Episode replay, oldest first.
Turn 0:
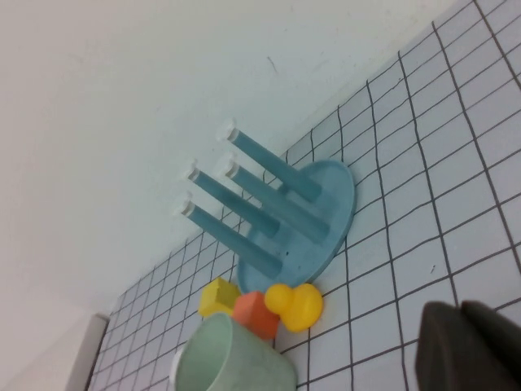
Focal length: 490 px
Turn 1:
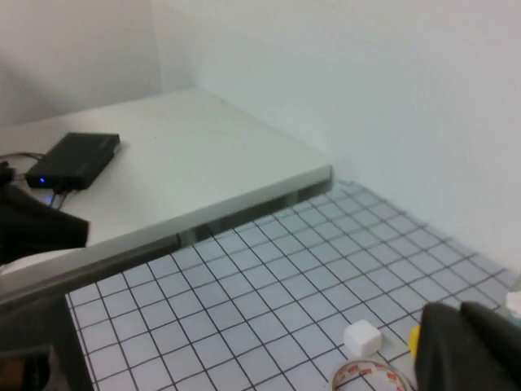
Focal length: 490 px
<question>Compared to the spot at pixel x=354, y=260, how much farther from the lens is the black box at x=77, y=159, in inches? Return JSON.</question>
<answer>{"value_in": 9.9}</answer>
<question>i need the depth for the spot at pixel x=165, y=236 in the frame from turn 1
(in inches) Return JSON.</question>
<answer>{"value_in": 34.8}</answer>
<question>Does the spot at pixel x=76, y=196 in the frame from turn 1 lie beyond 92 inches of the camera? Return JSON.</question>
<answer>{"value": false}</answer>
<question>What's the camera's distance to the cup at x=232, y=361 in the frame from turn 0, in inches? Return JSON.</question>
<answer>{"value_in": 15.7}</answer>
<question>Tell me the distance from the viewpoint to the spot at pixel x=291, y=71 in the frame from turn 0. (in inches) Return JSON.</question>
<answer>{"value_in": 24.5}</answer>
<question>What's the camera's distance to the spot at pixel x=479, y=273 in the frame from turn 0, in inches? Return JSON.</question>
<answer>{"value_in": 14.1}</answer>
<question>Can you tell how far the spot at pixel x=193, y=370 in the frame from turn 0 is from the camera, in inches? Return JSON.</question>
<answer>{"value_in": 18.0}</answer>
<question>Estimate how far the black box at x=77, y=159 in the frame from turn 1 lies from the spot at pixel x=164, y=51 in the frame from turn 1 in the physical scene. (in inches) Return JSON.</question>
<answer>{"value_in": 24.4}</answer>
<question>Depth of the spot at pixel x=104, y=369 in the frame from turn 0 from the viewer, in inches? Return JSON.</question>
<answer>{"value_in": 31.7}</answer>
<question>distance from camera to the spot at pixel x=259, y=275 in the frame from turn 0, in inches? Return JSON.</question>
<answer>{"value_in": 22.2}</answer>
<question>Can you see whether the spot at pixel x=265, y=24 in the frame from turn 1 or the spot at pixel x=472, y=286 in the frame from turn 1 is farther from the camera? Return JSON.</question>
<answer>{"value": "spot at pixel x=265, y=24 in the frame from turn 1"}</answer>
